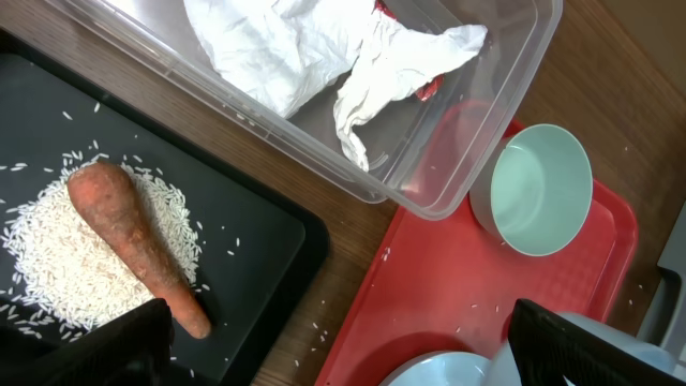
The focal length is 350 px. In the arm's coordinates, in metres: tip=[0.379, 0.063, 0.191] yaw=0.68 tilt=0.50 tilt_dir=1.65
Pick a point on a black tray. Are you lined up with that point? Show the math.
Black tray: pixel (258, 279)
Spot straight below the gripper: (269, 223)
Offset right in the image ~ -0.009 m
Offset up in the image ~ -0.047 m
Image right, in the arm's axes = (cos(yaw), sin(yaw)) = (cos(0.68), sin(0.68)) = (0.778, 0.629)
Image up, in the arm's axes = (-sin(yaw), cos(yaw)) = (-0.629, 0.778)
Move = offset right * image right + offset up * image up = -0.009 * (0.778, 0.629) + (-0.047) * (-0.629, 0.778) = (0.023, -0.042) m
New position = tip + move = (0.379, 0.063) + (0.023, -0.042) = (0.402, 0.021) m
Distance to move = sqrt(0.023**2 + (-0.042)**2) = 0.048 m
Lined up (within 0.02 m)? 0.048 >= 0.02, so no
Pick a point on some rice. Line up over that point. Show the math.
Rice: pixel (84, 287)
Spot straight below the gripper: (269, 223)
Offset right in the image ~ -0.132 m
Offset up in the image ~ -0.044 m
Image right, in the arm's axes = (cos(yaw), sin(yaw)) = (cos(0.68), sin(0.68)) = (0.778, 0.629)
Image up, in the arm's axes = (-sin(yaw), cos(yaw)) = (-0.629, 0.778)
Move = offset right * image right + offset up * image up = -0.132 * (0.778, 0.629) + (-0.044) * (-0.629, 0.778) = (-0.075, -0.117) m
New position = tip + move = (0.379, 0.063) + (-0.075, -0.117) = (0.304, -0.054) m
Distance to move = sqrt((-0.075)**2 + (-0.117)**2) = 0.139 m
Lined up to begin with (within 0.02 m)? 0.139 >= 0.02, so no
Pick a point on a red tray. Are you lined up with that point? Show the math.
Red tray: pixel (440, 293)
Spot straight below the gripper: (269, 223)
Offset right in the image ~ 0.164 m
Offset up in the image ~ -0.074 m
Image right, in the arm's axes = (cos(yaw), sin(yaw)) = (cos(0.68), sin(0.68)) = (0.778, 0.629)
Image up, in the arm's axes = (-sin(yaw), cos(yaw)) = (-0.629, 0.778)
Move = offset right * image right + offset up * image up = 0.164 * (0.778, 0.629) + (-0.074) * (-0.629, 0.778) = (0.174, 0.046) m
New position = tip + move = (0.379, 0.063) + (0.174, 0.046) = (0.553, 0.109) m
Distance to move = sqrt(0.174**2 + 0.046**2) = 0.180 m
Lined up (within 0.02 m)? 0.180 >= 0.02, so no
